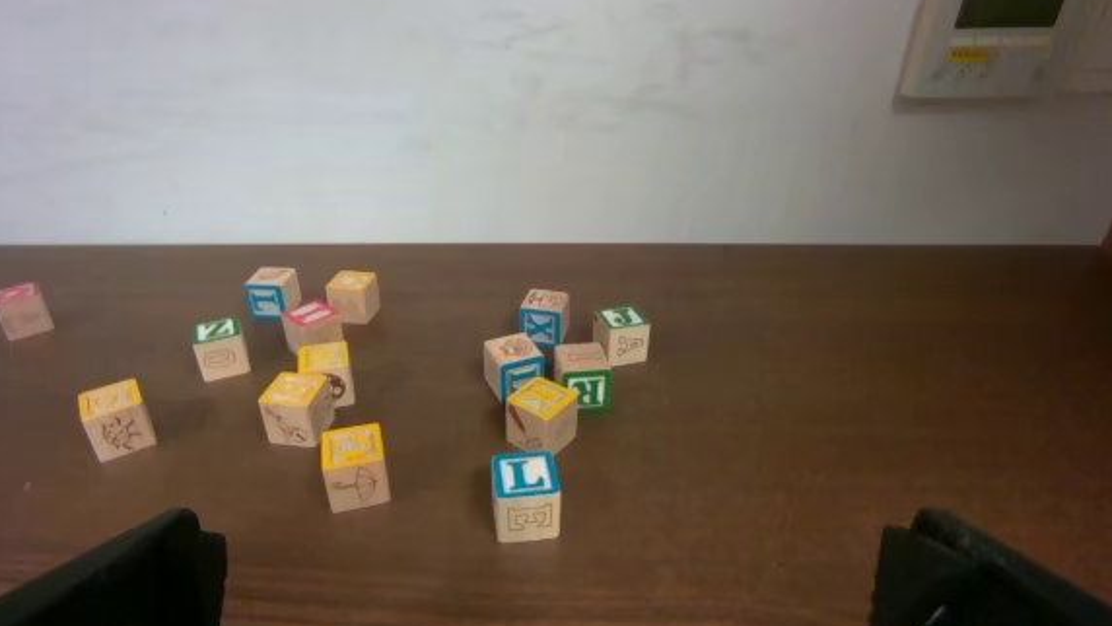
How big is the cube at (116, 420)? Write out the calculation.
Real size ≈ 4.1 cm
Edge pixels: (105, 387), (127, 453)
Size in pixels = √((127 - 105)² + (453 - 387)²) = 70 px
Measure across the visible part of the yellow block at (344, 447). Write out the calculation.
Real size ≈ 3.0 cm
Edge pixels: (324, 451), (382, 441)
Size in pixels = √((382 - 324)² + (451 - 441)²) = 59 px
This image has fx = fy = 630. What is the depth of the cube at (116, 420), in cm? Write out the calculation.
Depth = focal length · real size / size in pixels = 630 · 4.1 / 70 = 36.9 cm
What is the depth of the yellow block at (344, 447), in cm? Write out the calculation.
Depth = focal length · real size / size in pixels = 630 · 3.0 / 59 = 32.0 cm
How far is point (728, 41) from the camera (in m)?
0.543
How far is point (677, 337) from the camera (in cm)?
48.1
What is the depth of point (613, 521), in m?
0.321
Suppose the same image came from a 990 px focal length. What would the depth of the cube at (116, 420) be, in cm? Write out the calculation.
Depth = focal length · real size / size in pixels = 990 · 4.1 / 70 = 58.0 cm
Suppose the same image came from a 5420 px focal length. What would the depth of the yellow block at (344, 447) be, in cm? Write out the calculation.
Depth = focal length · real size / size in pixels = 5420 · 3.0 / 59 = 275.6 cm
